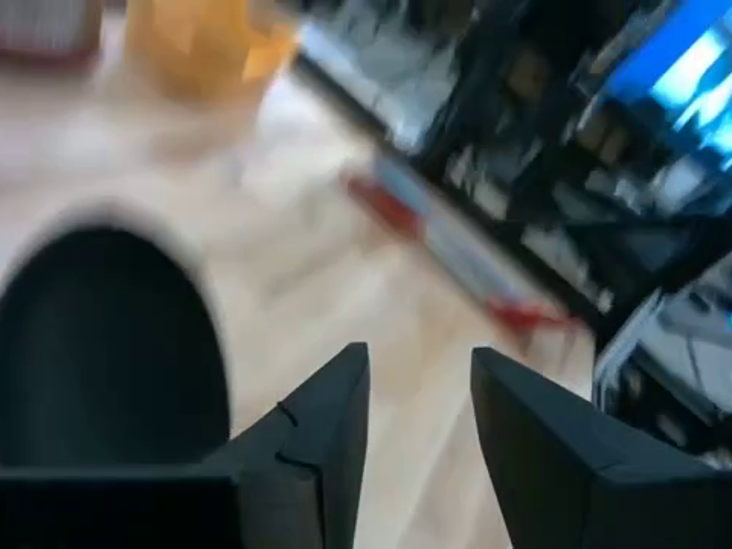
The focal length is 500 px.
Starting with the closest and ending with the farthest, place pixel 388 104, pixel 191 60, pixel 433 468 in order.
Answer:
pixel 433 468 < pixel 191 60 < pixel 388 104

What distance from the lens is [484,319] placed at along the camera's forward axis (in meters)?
0.558

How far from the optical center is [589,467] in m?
0.059

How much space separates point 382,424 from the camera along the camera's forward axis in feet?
1.172

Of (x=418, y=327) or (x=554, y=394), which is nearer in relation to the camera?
(x=554, y=394)

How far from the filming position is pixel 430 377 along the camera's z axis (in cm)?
42.8

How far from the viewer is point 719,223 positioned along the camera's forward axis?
61.7 cm

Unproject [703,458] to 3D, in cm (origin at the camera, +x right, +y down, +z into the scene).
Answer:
(50.1, 27.3, 71.1)

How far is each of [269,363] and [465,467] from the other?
0.172 metres

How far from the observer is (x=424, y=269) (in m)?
0.559

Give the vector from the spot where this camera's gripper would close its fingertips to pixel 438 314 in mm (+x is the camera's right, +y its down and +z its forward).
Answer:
(62, 22, 397)

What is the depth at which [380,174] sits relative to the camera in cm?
66.8

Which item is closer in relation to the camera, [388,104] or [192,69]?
[192,69]

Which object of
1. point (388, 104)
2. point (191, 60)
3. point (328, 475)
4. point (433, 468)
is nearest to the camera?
point (328, 475)

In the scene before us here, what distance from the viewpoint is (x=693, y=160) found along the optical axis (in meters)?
1.091

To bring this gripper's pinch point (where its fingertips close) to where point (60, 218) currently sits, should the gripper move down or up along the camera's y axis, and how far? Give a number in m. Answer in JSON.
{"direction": "up", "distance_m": 0.056}

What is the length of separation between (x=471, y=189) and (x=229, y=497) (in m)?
0.771

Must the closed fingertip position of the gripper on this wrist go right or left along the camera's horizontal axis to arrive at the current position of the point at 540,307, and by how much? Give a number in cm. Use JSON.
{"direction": "right", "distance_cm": 22.8}

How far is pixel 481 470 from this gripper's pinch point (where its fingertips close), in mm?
314

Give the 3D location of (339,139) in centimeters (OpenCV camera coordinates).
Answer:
(-3.6, -18.3, 67.3)

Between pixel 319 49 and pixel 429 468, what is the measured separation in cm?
73.3

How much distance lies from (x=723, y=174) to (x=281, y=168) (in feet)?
3.647

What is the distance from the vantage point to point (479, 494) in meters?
0.363

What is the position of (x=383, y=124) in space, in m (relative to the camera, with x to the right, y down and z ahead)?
(0.028, -0.238, 0.786)

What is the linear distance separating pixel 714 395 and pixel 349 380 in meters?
0.897

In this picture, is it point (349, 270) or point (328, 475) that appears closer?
point (328, 475)
